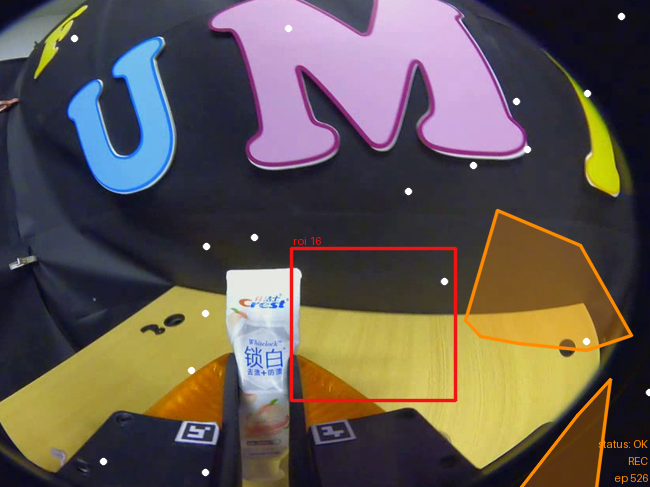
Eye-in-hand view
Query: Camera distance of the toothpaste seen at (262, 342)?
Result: The range from the camera to the toothpaste seen at (262, 342) is 0.120 meters.
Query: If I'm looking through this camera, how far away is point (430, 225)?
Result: Point (430, 225) has a depth from the camera of 0.344 meters.
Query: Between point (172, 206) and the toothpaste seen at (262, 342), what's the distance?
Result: The direct distance between point (172, 206) and the toothpaste seen at (262, 342) works out to 0.387 meters.
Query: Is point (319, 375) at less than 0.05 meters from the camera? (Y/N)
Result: N
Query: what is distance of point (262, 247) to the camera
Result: The distance between the lens and point (262, 247) is 0.429 meters.
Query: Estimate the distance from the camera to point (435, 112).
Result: Looking through the camera, point (435, 112) is about 0.242 meters away.
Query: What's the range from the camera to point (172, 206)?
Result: Point (172, 206) sits 0.390 meters from the camera.
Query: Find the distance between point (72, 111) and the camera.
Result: The distance between the camera and point (72, 111) comes out to 0.254 meters.
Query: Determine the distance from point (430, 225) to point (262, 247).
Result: The estimated distance from point (262, 247) to point (430, 225) is 0.278 meters.
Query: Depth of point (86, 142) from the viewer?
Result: The depth of point (86, 142) is 0.301 meters.
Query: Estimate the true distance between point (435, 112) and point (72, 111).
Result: Taking depth into account, point (435, 112) and point (72, 111) are 0.661 meters apart.
